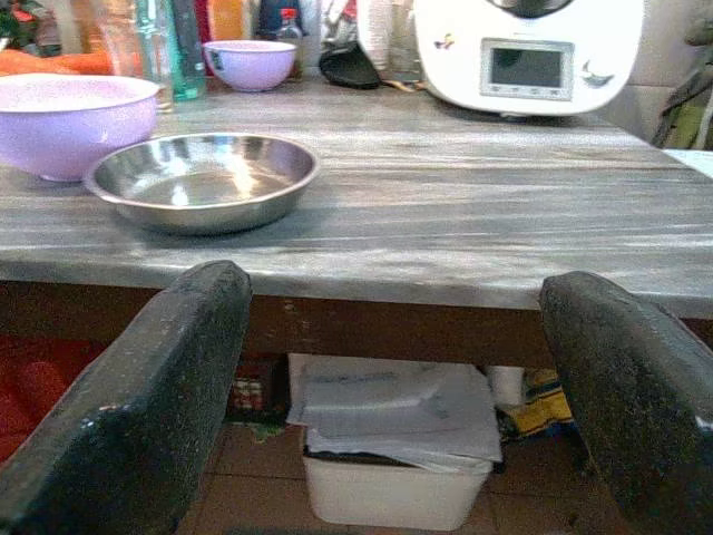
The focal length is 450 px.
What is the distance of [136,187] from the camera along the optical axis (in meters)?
0.328

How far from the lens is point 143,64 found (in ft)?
1.730

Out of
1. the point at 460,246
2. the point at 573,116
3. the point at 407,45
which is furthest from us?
the point at 407,45

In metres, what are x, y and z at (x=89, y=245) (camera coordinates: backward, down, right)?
(-0.274, -0.008, -0.164)

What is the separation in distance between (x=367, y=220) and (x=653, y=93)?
835mm

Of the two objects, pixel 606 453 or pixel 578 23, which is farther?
pixel 578 23

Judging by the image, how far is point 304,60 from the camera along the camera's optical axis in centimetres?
80.4

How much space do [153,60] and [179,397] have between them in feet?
1.874

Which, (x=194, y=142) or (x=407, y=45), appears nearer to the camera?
(x=194, y=142)

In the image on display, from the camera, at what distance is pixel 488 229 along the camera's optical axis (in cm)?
31.4

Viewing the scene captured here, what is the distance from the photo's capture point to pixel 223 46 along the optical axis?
2.366 feet

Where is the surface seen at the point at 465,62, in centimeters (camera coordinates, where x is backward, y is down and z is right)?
(-58.5, -25.6, 14.1)

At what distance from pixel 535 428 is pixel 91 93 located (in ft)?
2.869

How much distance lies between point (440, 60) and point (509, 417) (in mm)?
669

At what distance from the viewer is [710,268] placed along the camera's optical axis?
0.276 meters

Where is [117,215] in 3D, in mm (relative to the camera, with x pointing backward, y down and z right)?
(-308, -30, -165)

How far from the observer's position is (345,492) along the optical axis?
78.0 cm

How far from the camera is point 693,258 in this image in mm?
287

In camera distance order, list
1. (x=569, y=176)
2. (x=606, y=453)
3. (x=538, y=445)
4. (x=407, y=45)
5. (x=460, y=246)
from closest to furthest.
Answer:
1. (x=606, y=453)
2. (x=460, y=246)
3. (x=569, y=176)
4. (x=407, y=45)
5. (x=538, y=445)

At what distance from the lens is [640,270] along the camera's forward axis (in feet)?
0.887

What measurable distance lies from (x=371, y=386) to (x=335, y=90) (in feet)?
1.640

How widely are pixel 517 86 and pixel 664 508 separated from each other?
595 millimetres
